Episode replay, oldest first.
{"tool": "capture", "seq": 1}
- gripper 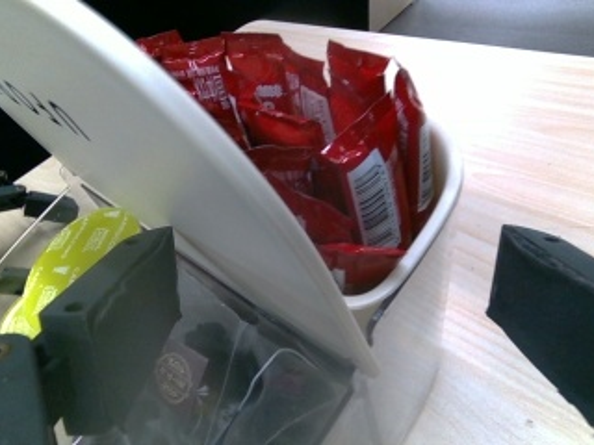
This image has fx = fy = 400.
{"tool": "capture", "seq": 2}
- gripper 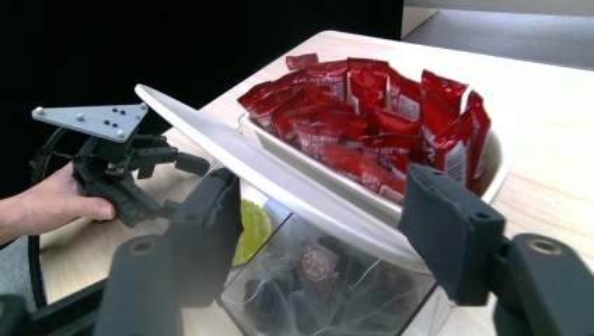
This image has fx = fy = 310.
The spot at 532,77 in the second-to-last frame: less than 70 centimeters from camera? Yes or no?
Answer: Yes
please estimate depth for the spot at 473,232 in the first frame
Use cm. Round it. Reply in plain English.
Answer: I'd estimate 26 centimeters.
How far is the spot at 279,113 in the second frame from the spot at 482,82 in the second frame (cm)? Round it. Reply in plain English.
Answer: Close to 33 centimeters.
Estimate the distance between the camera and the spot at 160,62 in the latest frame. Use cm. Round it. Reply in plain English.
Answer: Approximately 79 centimeters.
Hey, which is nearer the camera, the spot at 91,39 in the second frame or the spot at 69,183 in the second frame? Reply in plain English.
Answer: The spot at 69,183 in the second frame is nearer.
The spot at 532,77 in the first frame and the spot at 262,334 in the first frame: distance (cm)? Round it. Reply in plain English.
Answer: My estimate is 35 centimeters.
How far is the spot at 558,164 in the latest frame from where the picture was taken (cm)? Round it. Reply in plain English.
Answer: Approximately 28 centimeters.
